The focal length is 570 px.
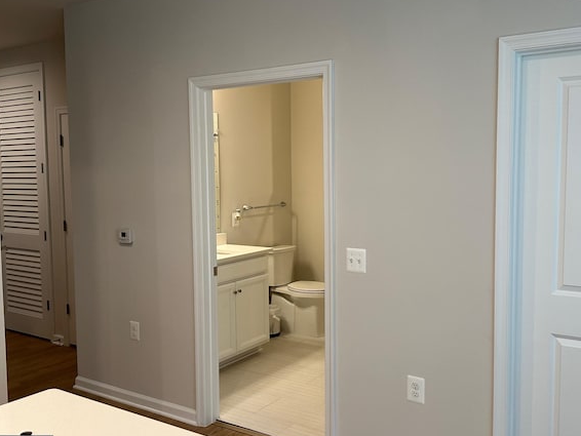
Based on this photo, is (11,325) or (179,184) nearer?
(179,184)

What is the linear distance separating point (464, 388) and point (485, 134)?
3.59 ft

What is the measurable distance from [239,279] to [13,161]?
2.63m

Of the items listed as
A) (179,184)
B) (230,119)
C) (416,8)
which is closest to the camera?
(416,8)

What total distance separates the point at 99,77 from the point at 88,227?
0.98 m

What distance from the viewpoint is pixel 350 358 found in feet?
9.09

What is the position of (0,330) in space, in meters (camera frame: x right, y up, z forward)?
(-1.26, -0.49, 2.49)

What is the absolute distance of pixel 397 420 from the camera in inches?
104

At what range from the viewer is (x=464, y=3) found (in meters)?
2.34

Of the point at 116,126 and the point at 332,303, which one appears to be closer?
the point at 332,303

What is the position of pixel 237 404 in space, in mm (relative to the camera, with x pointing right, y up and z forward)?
(-336, -1190, 3632)

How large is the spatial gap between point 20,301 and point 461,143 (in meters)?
4.61

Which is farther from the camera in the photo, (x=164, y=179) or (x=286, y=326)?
(x=286, y=326)

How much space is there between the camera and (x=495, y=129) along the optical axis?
90.9 inches

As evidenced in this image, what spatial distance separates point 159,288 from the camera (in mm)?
3495

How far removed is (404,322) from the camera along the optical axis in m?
2.60

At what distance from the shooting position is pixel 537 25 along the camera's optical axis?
86.1 inches

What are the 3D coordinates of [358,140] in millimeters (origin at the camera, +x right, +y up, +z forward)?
(322, 368, 2670)

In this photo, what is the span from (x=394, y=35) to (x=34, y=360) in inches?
152

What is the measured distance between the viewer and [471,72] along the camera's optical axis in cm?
235

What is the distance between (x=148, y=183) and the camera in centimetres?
349

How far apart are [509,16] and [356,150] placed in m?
0.86

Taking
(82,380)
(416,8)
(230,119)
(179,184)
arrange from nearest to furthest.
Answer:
(416,8) → (179,184) → (82,380) → (230,119)
